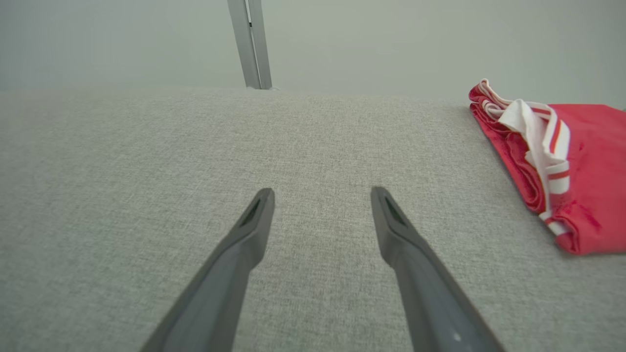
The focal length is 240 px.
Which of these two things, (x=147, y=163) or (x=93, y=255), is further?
(x=147, y=163)

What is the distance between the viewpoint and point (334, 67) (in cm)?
60.1

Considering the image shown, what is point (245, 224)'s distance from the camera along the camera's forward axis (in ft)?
0.28

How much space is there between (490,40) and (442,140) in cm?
48.3

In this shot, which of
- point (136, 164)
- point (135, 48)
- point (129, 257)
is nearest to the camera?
point (129, 257)

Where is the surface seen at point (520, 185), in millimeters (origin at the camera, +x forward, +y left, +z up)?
(166, -145, -6)

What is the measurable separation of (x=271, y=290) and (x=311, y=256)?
0.03 m

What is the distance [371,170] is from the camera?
18.3cm

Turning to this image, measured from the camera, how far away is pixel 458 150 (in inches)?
8.02

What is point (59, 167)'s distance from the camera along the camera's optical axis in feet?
0.63

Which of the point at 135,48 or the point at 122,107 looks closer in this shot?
the point at 122,107

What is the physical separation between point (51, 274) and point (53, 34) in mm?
874

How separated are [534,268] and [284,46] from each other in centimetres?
61.5

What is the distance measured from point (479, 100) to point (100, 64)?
914mm

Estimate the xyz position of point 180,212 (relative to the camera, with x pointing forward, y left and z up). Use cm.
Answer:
(15.5, 8.5, -2.3)

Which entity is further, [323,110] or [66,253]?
[323,110]

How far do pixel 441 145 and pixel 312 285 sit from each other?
16.4cm

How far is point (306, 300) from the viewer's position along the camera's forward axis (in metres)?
0.12

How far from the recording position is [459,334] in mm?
54

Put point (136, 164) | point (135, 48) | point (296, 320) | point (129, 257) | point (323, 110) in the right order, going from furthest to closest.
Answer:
1. point (135, 48)
2. point (323, 110)
3. point (136, 164)
4. point (129, 257)
5. point (296, 320)

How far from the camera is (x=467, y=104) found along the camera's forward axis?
292mm

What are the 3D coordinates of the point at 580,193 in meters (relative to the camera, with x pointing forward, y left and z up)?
(0.139, -0.162, -0.010)

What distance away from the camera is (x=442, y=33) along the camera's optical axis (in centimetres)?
52.0
